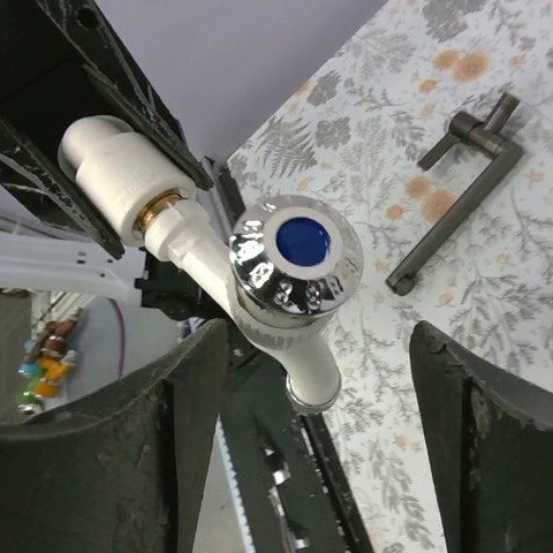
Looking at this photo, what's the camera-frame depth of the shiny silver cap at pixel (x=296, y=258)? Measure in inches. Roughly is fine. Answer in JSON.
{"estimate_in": 5}
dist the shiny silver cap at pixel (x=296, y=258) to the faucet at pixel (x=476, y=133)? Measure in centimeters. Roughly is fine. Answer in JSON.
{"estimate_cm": 41}
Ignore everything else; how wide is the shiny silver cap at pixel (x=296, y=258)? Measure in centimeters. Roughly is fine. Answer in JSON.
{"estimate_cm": 4}
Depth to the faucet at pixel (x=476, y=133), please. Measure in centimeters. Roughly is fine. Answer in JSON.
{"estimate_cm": 47}
